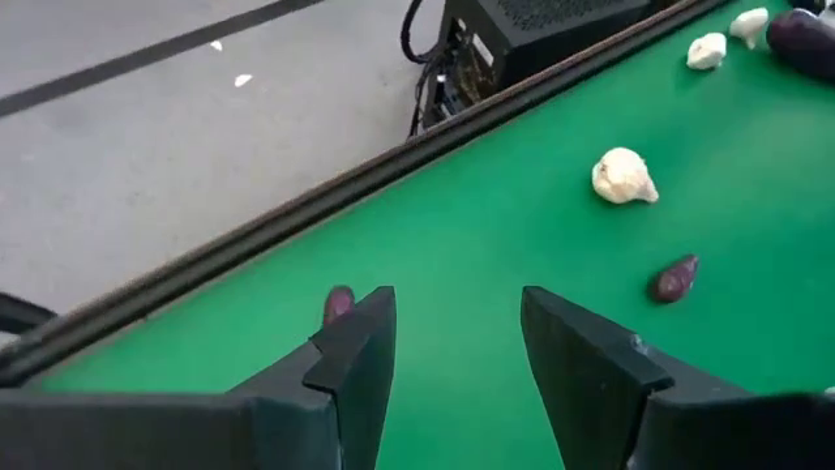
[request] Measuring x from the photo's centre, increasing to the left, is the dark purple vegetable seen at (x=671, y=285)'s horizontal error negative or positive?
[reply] negative
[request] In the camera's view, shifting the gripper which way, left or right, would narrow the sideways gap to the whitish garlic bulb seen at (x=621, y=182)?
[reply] right
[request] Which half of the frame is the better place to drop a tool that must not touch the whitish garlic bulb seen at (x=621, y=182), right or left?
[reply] left
